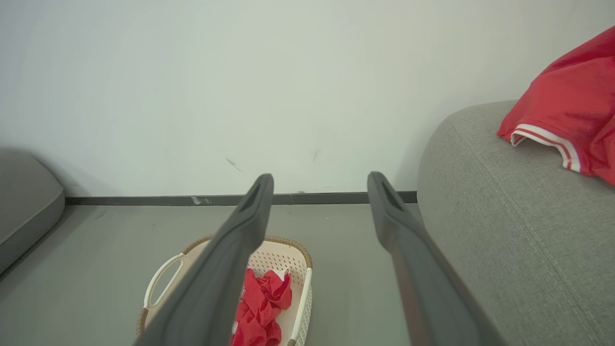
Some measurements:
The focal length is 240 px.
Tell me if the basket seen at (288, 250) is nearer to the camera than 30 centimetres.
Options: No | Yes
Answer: No
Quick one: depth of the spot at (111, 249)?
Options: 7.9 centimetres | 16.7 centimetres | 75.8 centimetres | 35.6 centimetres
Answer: 75.8 centimetres
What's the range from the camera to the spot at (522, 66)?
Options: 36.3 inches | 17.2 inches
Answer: 17.2 inches
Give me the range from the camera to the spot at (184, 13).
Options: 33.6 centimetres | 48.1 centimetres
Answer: 48.1 centimetres
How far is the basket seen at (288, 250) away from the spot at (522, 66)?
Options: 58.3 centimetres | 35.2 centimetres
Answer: 58.3 centimetres
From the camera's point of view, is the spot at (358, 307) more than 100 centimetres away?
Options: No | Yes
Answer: No
